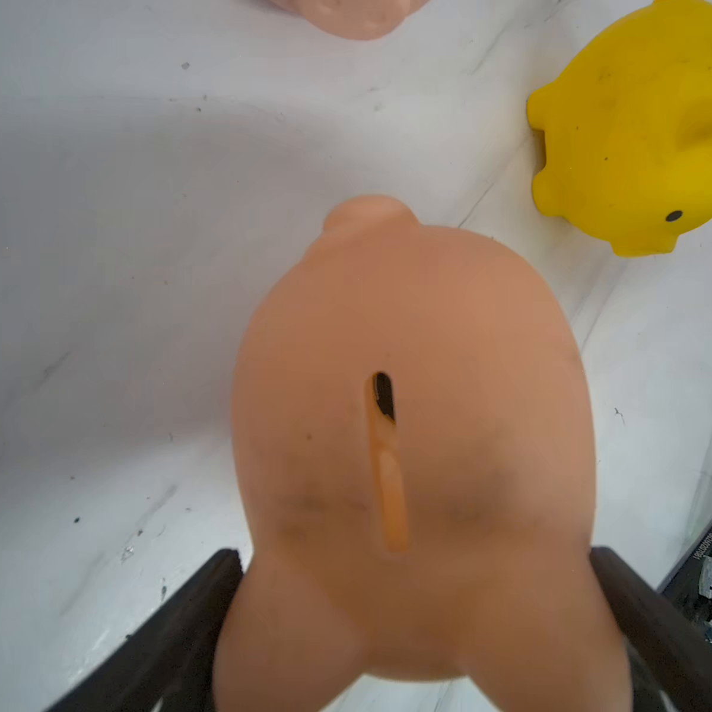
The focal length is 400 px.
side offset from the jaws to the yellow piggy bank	Right: 4.2 inches.
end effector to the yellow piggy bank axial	5.8 inches.
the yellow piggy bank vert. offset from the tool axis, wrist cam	Up: 3.7 inches.
